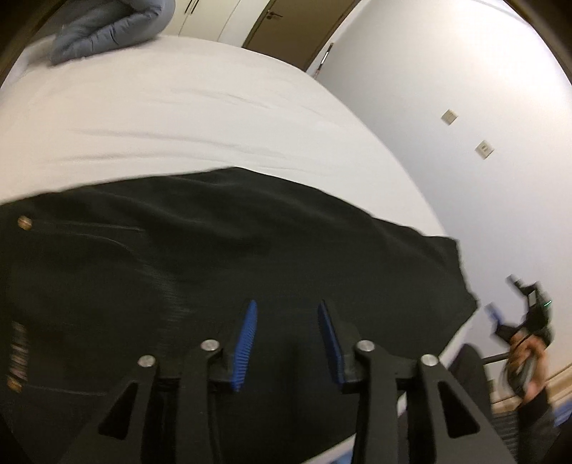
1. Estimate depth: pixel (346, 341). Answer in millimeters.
Roughly 85 millimeters from the viewpoint.
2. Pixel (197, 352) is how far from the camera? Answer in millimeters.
I'd estimate 73 millimeters.
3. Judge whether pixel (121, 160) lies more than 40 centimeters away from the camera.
No
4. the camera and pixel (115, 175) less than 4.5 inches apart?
No
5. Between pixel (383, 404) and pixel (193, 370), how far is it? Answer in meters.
It comes to 0.062 meters.
